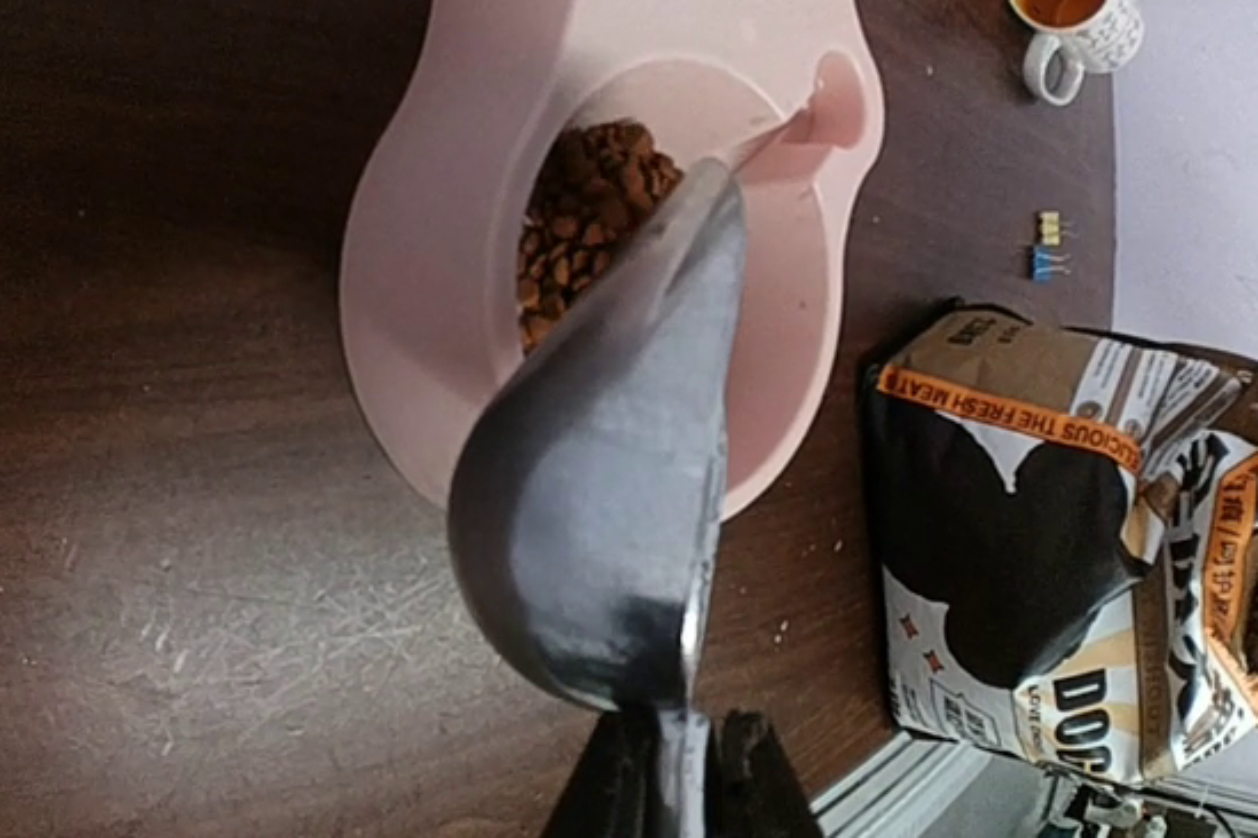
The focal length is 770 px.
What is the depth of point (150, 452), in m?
0.149
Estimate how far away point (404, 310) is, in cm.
17.1
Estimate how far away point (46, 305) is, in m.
0.130
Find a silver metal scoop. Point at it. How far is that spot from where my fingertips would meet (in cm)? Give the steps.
Where the fingertips would meet: pixel (684, 747), depth ≈ 9.3 cm
Silver metal scoop: pixel (592, 468), depth ≈ 8.1 cm
Ahead = object depth - fingertip depth = 8.1 - 9.3 = -1.2 cm
Right of the fingertips ≈ -1.0 cm
Down from the fingertips ≈ -4.0 cm
Straight-line distance = √(ahead² + right² + down²) = √((-1.2)² + (-1.0)² + (-4.0)²) = 4.3 cm
